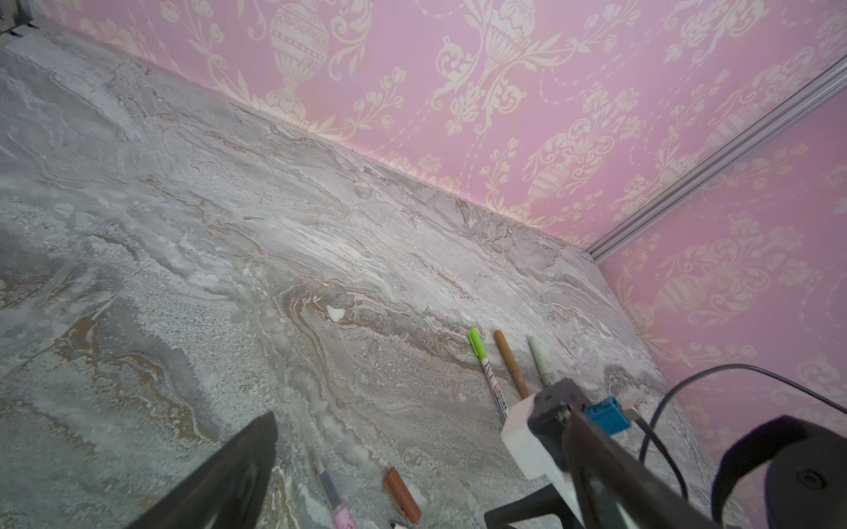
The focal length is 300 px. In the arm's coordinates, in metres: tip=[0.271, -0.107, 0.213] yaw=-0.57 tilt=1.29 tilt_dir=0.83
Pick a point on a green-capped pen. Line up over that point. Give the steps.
Green-capped pen: pixel (486, 366)
Where the gripper would land: (280, 509)
Error right in the image ≈ 0.216 m
Error up in the image ≈ 0.152 m
Image right, in the arm's axes = (cos(yaw), sin(yaw)) = (cos(-0.57), sin(-0.57)) = (0.842, -0.540)
Image up, in the arm's axes = (-sin(yaw), cos(yaw)) = (0.540, 0.842)
Move = error right · image right + error up · image up = 0.216 · (0.842, -0.540) + 0.152 · (0.540, 0.842) = (0.264, 0.011) m
Target = tip + move = (0.271, -0.107) + (0.264, 0.011) = (0.535, -0.096) m
Length of the move = √(0.264² + 0.011²) = 0.264 m
Lined up to begin with (within 0.02 m)? 0.264 ≥ 0.02, so no
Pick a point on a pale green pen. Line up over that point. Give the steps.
Pale green pen: pixel (539, 360)
Where the gripper would land: (280, 509)
Error right in the image ≈ 0.325 m
Error up in the image ≈ 0.186 m
Image right, in the arm's axes = (cos(yaw), sin(yaw)) = (cos(-0.57), sin(-0.57)) = (0.842, -0.540)
Image up, in the arm's axes = (-sin(yaw), cos(yaw)) = (0.540, 0.842)
Move = error right · image right + error up · image up = 0.325 · (0.842, -0.540) + 0.186 · (0.540, 0.842) = (0.374, -0.019) m
Target = tip + move = (0.271, -0.107) + (0.374, -0.019) = (0.645, -0.126) m
Length of the move = √(0.374² + (-0.019)²) = 0.374 m
Lined up to begin with (within 0.02 m)? 0.374 ≥ 0.02, so no
